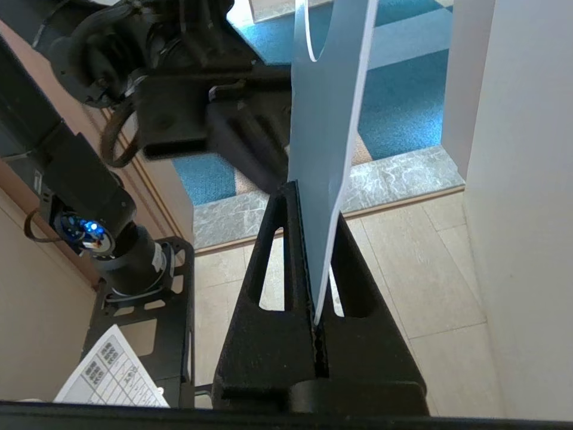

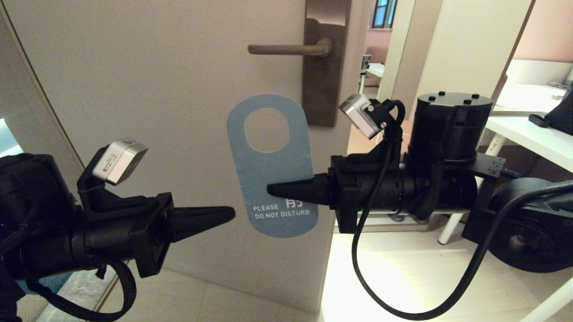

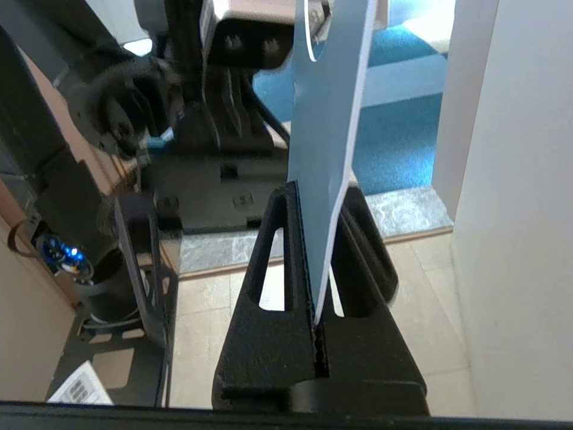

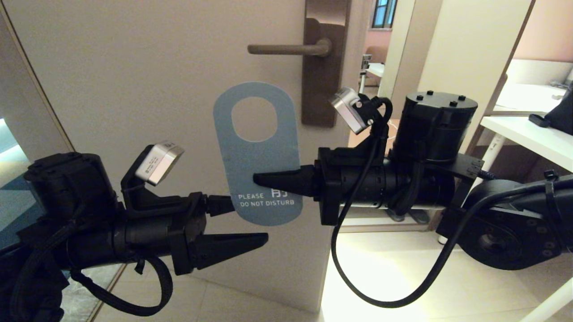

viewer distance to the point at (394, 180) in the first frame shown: 1319 mm.
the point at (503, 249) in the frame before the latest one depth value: 722 mm.
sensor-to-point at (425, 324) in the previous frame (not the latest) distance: 1033 mm.
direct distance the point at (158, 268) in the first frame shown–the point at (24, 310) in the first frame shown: 539 mm.
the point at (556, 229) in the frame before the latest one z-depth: 516 mm.
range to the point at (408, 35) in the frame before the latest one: 2537 mm.
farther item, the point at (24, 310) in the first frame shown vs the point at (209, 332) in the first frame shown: The point at (209, 332) in the first frame shown.
